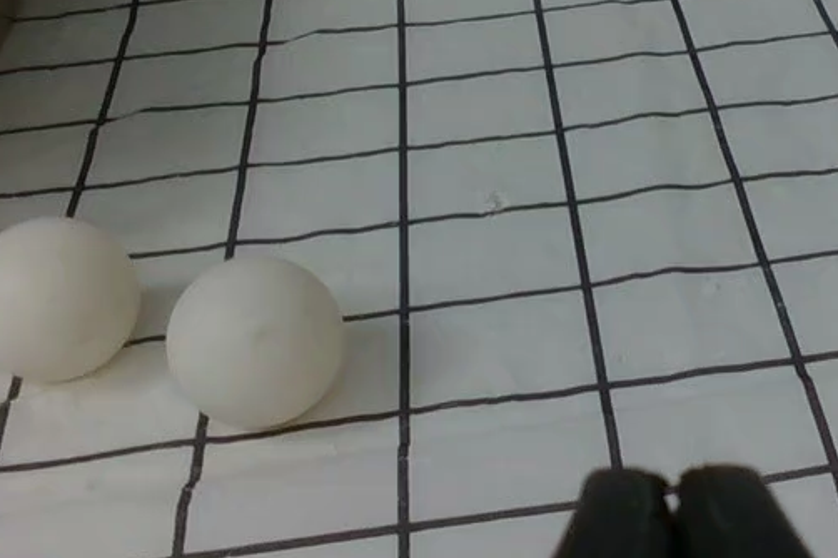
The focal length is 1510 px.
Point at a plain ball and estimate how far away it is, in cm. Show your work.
Location: (52, 281)
Edge pixels: (52, 218), (52, 381)
Size in the image = 381 − 218 = 163 px
True size ≈ 4.0 cm
Depth = focal length × true size ÷ size in the image = 1510 × 4.0 ÷ 163 = 37.1 cm
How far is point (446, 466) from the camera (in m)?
0.345
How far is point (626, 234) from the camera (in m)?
0.417
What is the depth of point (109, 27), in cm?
54.5
